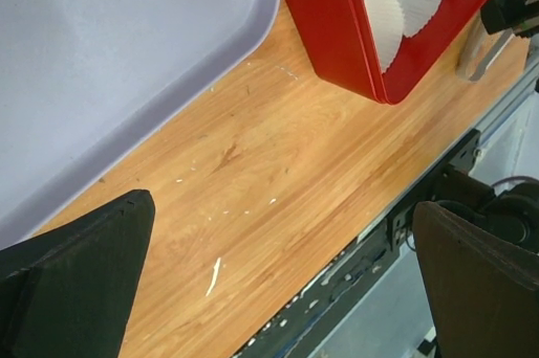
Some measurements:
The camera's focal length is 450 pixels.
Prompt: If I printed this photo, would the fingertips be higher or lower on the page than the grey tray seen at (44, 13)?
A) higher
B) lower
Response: B

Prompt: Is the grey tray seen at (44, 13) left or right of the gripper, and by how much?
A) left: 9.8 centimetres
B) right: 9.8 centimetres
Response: A

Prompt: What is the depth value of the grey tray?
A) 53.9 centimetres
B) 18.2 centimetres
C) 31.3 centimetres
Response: B

